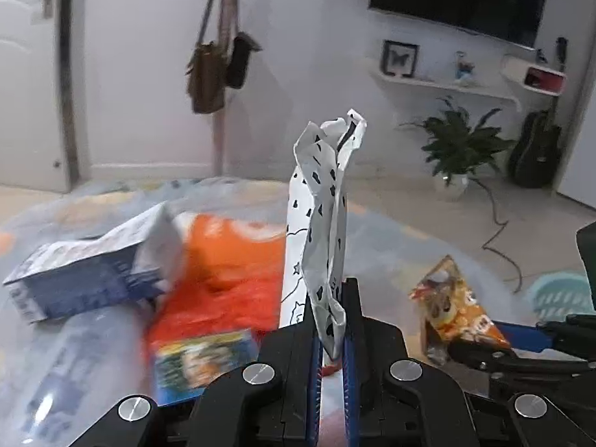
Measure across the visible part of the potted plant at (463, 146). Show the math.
Physical size ≈ 34.7 cm
Edge pixels: (433, 116), (482, 164)
Size in pixels = √((482 - 433)² + (164 - 116)²) = 69 px
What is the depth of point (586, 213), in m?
2.211
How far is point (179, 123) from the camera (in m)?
1.712
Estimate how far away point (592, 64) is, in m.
2.081
